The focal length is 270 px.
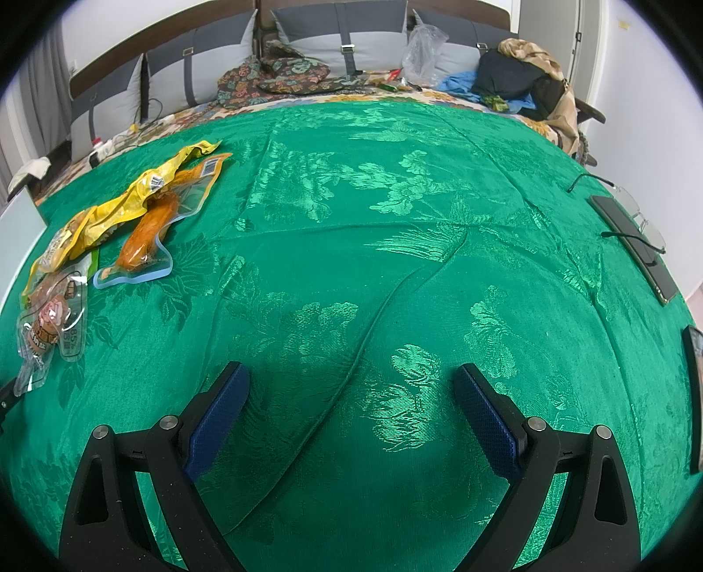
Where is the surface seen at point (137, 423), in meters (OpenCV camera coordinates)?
(-0.108, 0.067, 0.097)

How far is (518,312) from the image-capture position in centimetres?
13.5

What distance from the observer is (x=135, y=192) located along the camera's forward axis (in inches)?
6.59

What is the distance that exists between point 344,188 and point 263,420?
176 mm

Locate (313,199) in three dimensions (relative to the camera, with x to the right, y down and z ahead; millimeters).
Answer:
(-26, -71, 198)

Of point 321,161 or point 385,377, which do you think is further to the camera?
point 321,161

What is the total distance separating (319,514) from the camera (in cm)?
8.1

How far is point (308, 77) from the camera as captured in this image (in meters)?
0.71

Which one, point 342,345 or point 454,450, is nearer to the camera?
point 454,450

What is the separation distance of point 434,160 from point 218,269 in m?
0.22

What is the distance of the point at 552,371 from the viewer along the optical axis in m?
0.11

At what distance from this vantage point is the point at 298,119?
13.16 inches

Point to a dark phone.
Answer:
(633, 247)

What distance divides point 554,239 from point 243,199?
0.854 feet

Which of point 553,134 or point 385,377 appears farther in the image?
point 553,134

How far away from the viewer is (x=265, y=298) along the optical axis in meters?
0.14

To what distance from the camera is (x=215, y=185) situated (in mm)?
223

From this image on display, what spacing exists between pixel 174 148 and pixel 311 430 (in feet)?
1.41
